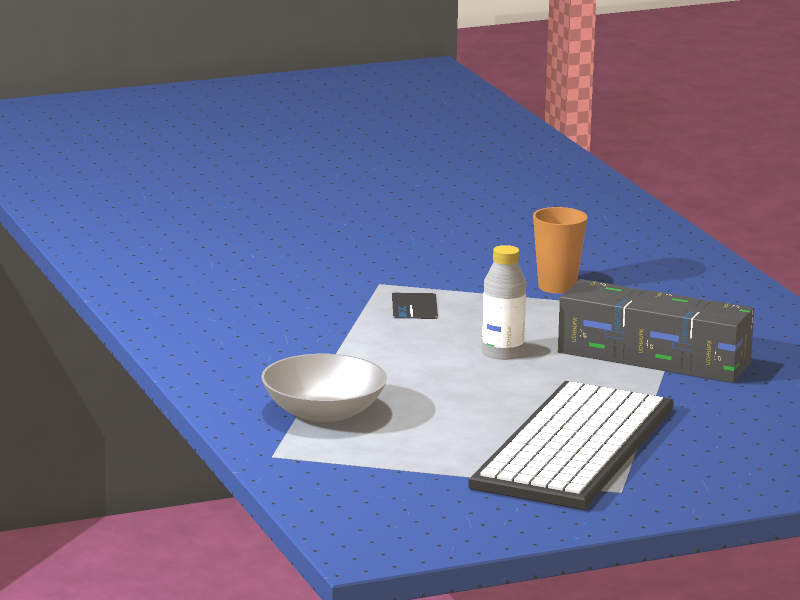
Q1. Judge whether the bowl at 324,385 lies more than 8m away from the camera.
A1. No.

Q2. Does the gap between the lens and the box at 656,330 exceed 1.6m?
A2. Yes.

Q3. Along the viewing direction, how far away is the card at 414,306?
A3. ~3.88m.

